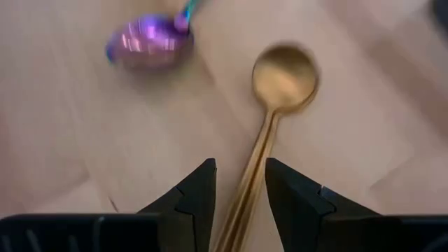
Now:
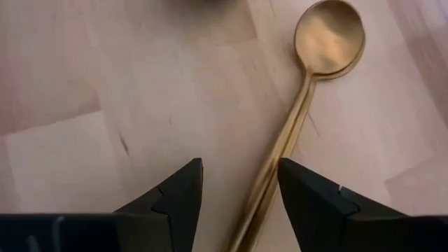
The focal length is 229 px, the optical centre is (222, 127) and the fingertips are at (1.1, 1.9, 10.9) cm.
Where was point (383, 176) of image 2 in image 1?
[366, 182]
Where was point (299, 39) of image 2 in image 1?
[257, 83]
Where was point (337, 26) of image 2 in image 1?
[291, 68]
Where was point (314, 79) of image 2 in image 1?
[277, 113]
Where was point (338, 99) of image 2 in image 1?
[303, 127]
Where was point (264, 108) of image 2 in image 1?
[232, 143]
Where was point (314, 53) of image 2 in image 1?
[273, 93]
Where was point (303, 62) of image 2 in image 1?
[264, 101]
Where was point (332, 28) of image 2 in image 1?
[286, 70]
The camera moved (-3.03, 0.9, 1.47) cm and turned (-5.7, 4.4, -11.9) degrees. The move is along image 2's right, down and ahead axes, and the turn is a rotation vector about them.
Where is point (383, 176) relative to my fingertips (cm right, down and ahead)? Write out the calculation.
In image 1: (366, 182)
Lens distortion: small
Corrected for the turn = (366, 182) rotated by (5.7, -4.4, 11.9) degrees = (329, 182)
Shift in x = 329 − 383 = -54 px
Pixels from centre = 329 − 222 = 107 px
Depth = (focal length × move right − pixels from centre × move ahead) ÷ shift = (229 × (-3.03) − 107 × 1.47) ÷ (-54) = (-693.87 − 157.29) ÷ (-54) = -851.16 ÷ (-54) = 15.8 cm
Right of the camera ≈ 11.3 cm
Down from the camera ≈ 3.4 cm
From the fingertips = (right, down, depth) − fingertips = (11.3, 3.4, 15.8) − (1.1, 1.9, 10.9) = (10.2, 1.5, 4.9) cm
If I closed now, would that point be between the fingertips? no
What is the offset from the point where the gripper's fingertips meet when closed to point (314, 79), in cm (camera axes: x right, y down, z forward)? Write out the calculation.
In image 1: (277, 113)
Lens distortion: small
Corrected for the turn = (277, 113) rotated by (5.7, -4.4, 11.9) degrees = (263, 100)
Shift in x = 263 − 314 = -51 px
Pixels from centre = 263 − 222 = 41 px
Depth = (focal length × move right − pixels from centre × move ahead) ÷ shift = (229 × (-3.03) − 41 × 1.47) ÷ (-51) = (-693.87 − 60.27) ÷ (-51) = -754.14 ÷ (-51) = 14.8 cm
Right of the camera = (x − centre x) × depth ÷ focal length = (314 − 222) × 14.8 ÷ 229 = 5.9 cm
Down from the camera = (y − centre y) × depth ÷ focal length = (79 − 127) × 14.8 ÷ 229 = -3.1 cm
From the fingertips = (right, down, depth) − fingertips = (5.9, -3.1, 14.8) − (1.1, 1.9, 10.9) = (4.8, -5.0, 3.9) cm
If I closed now, would that point be between the fingertips? no
